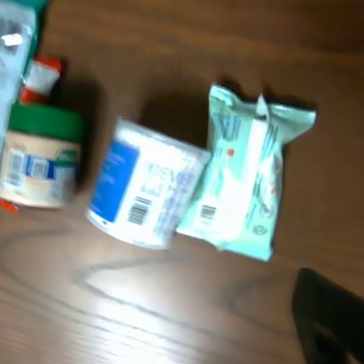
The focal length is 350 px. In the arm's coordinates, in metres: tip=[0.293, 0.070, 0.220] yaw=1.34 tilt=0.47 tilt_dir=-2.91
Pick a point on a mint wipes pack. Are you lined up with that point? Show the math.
Mint wipes pack: pixel (242, 174)
Going straight down, the gripper lands at: (182, 216)
Error right in the image ≈ 0.045 m
Error up in the image ≈ 0.032 m
Image right, in the arm's axes = (cos(yaw), sin(yaw)) = (cos(1.34), sin(1.34)) = (0.229, 0.973)
Image up, in the arm's axes = (-sin(yaw), cos(yaw)) = (-0.973, 0.229)
Move = error right × image right + error up × image up = 0.045 × (0.229, 0.973) + 0.032 × (-0.973, 0.229) = (-0.021, 0.051) m
Target = tip + move = (0.293, 0.070) + (-0.021, 0.051) = (0.272, 0.121) m
Distance to move = √((-0.021)² + 0.051²) = 0.055 m
Lined up (within 0.02 m)? 0.055 ≥ 0.02, so no
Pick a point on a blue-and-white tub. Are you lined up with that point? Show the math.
Blue-and-white tub: pixel (139, 196)
Going straight down, the gripper lands at: (182, 216)
Error right in the image ≈ -0.030 m
Error up in the image ≈ 0.017 m
Image right, in the arm's axes = (cos(yaw), sin(yaw)) = (cos(1.34), sin(1.34)) = (0.229, 0.973)
Image up, in the arm's axes = (-sin(yaw), cos(yaw)) = (-0.973, 0.229)
Move = error right × image right + error up × image up = -0.030 × (0.229, 0.973) + 0.017 × (-0.973, 0.229) = (-0.023, -0.025) m
Target = tip + move = (0.293, 0.070) + (-0.023, -0.025) = (0.270, 0.045) m
Distance to move = √((-0.023)² + (-0.025)²) = 0.034 m
Lined up (within 0.02 m)? 0.034 ≥ 0.02, so no
